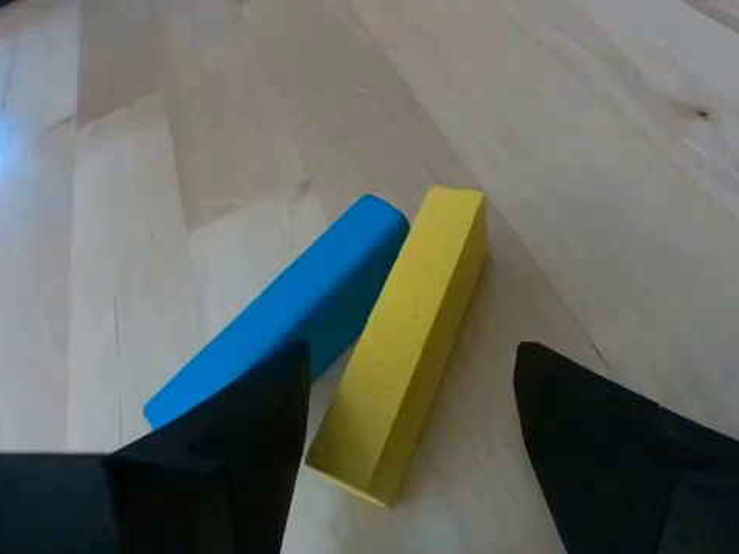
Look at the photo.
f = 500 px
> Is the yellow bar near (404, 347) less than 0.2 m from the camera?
Yes.
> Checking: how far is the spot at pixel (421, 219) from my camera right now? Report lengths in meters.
0.119 m.
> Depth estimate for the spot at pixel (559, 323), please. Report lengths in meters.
0.122 m.
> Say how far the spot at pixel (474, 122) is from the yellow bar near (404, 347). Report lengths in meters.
0.096 m.
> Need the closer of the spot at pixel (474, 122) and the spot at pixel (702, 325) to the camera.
The spot at pixel (702, 325).
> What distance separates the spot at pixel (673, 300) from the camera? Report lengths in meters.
0.118 m.
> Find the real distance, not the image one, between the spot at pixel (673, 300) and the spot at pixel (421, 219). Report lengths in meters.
0.062 m.
